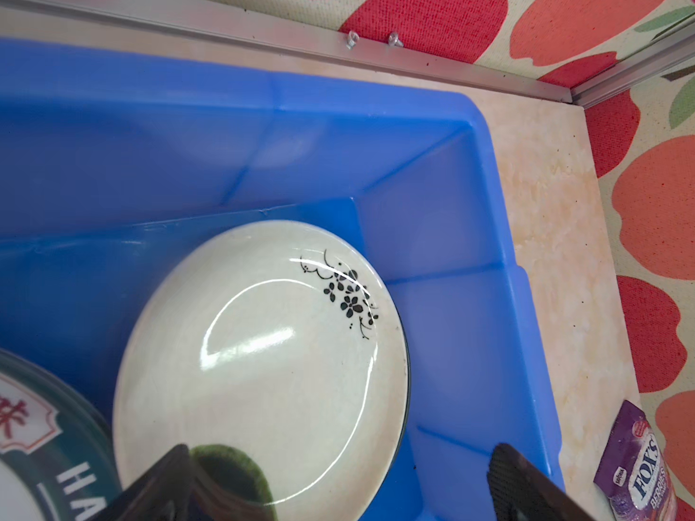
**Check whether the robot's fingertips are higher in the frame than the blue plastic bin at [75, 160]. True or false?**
False.

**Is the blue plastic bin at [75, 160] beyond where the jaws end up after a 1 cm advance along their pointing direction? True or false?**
True.

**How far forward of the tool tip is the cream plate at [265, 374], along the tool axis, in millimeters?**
About 63 mm.

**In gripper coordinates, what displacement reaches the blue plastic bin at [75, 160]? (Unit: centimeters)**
7.2 cm to the left; 7.5 cm up; 3.1 cm forward.

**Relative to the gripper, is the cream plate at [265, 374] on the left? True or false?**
True.

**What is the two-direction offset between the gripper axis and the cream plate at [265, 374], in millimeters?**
38 mm to the left; 27 mm down.

